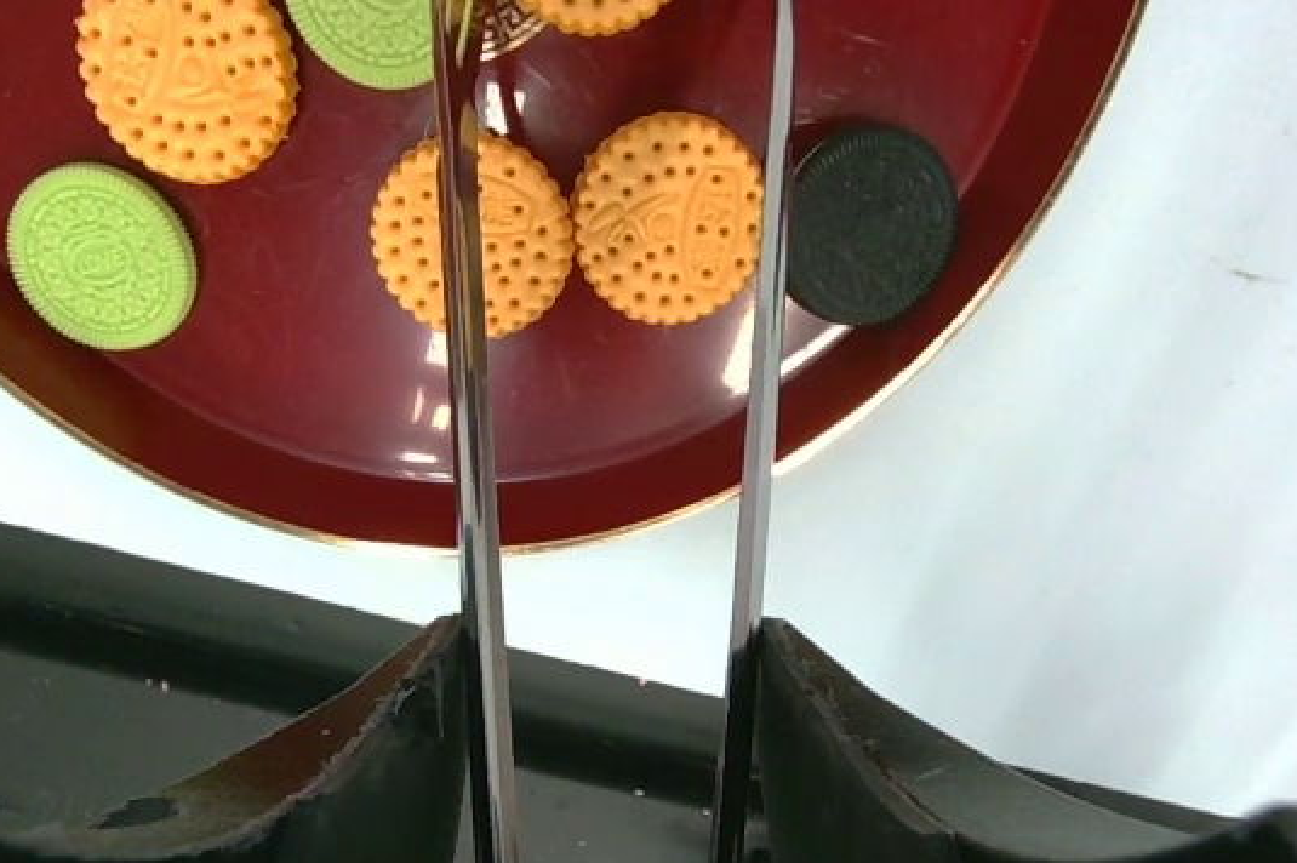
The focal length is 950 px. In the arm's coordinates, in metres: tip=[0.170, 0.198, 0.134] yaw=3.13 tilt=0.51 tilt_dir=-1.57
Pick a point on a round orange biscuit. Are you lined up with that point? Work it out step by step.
Round orange biscuit: pixel (185, 44)
Going straight down, the gripper lands at: (620, 433)
Error right in the picture ≈ -0.095 m
Error up in the picture ≈ 0.095 m
Picture right, in the arm's axes = (cos(yaw), sin(yaw)) = (cos(3.13), sin(3.13)) = (-1.000, 0.012)
Picture up, in the arm's axes = (-sin(yaw), cos(yaw)) = (-0.012, -1.000)
Move = error right × picture right + error up × picture up = -0.095 × (-1.000, 0.012) + 0.095 × (-0.012, -1.000) = (0.094, -0.096) m
New position = tip + move = (0.170, 0.198) + (0.094, -0.096) = (0.264, 0.102) m
Distance to move = √(0.094² + (-0.096)²) = 0.134 m
Lined up (within 0.02 m)? 0.134 ≥ 0.02, so no
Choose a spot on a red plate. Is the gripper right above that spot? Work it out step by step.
Red plate: pixel (294, 403)
Going straight down, the gripper lands at: (620, 433)
Error right in the picture ≈ -0.086 m
Error up in the picture ≈ 0.010 m
Picture right, in the arm's axes = (cos(yaw), sin(yaw)) = (cos(3.13), sin(3.13)) = (-1.000, 0.012)
Picture up, in the arm's axes = (-sin(yaw), cos(yaw)) = (-0.012, -1.000)
Move = error right × picture right + error up × picture up = -0.086 × (-1.000, 0.012) + 0.010 × (-0.012, -1.000) = (0.086, -0.011) m
New position = tip + move = (0.170, 0.198) + (0.086, -0.011) = (0.256, 0.187) m
Distance to move = √(0.086² + (-0.011)²) = 0.087 m
Lined up (within 0.02 m)? 0.087 ≥ 0.02, so no
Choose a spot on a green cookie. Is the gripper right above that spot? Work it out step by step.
Green cookie: pixel (105, 267)
Going straight down, the gripper lands at: (620, 433)
Error right in the picture ≈ -0.126 m
Error up in the picture ≈ 0.047 m
Picture right, in the arm's axes = (cos(yaw), sin(yaw)) = (cos(3.13), sin(3.13)) = (-1.000, 0.012)
Picture up, in the arm's axes = (-sin(yaw), cos(yaw)) = (-0.012, -1.000)
Move = error right × picture right + error up × picture up = -0.126 × (-1.000, 0.012) + 0.047 × (-0.012, -1.000) = (0.125, -0.049) m
New position = tip + move = (0.170, 0.198) + (0.125, -0.049) = (0.295, 0.149) m
Distance to move = √(0.125² + (-0.049)²) = 0.134 m
Lined up (within 0.02 m)? 0.134 ≥ 0.02, so no
